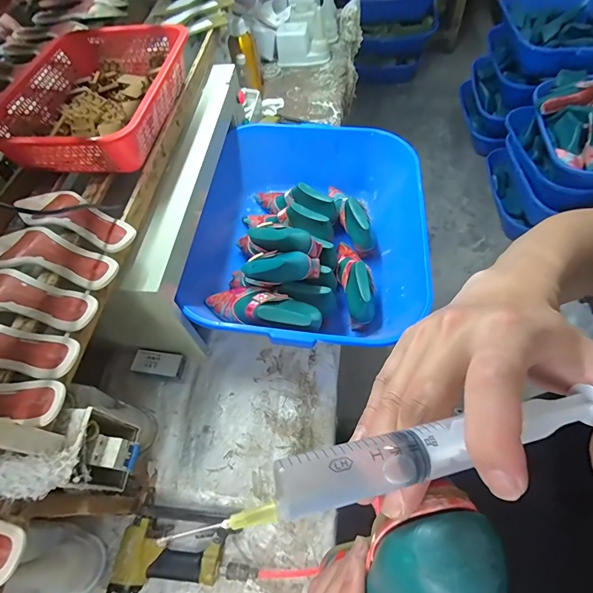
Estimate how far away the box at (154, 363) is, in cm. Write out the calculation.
Endpoints: (133, 360), (183, 367)
Actual span ≈ 11.2 cm
Apparent span = √((183 − 133)² + (367 − 360)²) = 50 px
Focal length ≈ 360 px
Distance from the camera = focal length × actual span / apparent span = 360 × 11.2 / 50 = 80.6 cm
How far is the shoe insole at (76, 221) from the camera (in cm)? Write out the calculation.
Endpoints: (19, 200), (134, 240)
Actual span ≈ 19.3 cm
Apparent span = √((134 − 19)² + (240 − 200)²) = 122 px
Distance from the camera = focal length × actual span / apparent span = 360 × 19.3 / 122 = 57.0 cm
